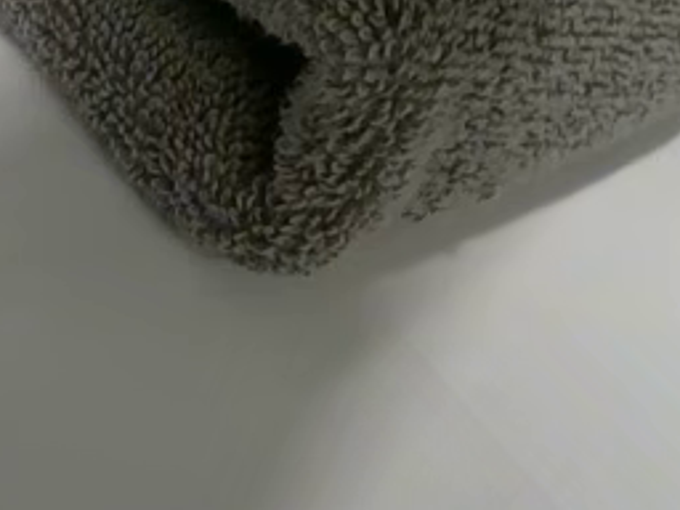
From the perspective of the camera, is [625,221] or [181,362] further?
[625,221]

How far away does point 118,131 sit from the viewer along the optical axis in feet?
0.563

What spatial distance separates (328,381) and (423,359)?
0.87 inches

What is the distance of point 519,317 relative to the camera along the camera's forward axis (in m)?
0.210

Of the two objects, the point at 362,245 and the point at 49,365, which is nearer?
the point at 49,365

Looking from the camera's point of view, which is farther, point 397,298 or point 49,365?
point 397,298

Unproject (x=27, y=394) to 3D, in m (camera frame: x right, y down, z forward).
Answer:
(-0.044, 0.020, 0.145)

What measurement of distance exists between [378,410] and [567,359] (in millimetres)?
49

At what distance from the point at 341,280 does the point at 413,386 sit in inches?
0.86

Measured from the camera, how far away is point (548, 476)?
0.188 meters

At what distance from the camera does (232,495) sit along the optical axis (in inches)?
6.02

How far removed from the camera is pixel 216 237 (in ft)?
0.554

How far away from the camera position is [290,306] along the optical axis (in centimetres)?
17.9

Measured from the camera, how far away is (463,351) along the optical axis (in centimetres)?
19.5

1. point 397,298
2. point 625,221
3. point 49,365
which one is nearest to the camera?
point 49,365

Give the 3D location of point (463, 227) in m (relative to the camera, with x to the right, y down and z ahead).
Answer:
(0.024, -0.006, 0.219)

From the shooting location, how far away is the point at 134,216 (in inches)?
6.77

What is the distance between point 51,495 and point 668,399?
127mm

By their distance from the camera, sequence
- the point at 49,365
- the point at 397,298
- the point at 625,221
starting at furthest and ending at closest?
the point at 625,221 → the point at 397,298 → the point at 49,365

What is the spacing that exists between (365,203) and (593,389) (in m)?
0.070

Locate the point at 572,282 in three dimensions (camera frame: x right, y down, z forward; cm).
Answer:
(4.7, 0.5, 22.6)

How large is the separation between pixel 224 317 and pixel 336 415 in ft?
0.076

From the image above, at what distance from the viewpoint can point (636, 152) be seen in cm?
27.8
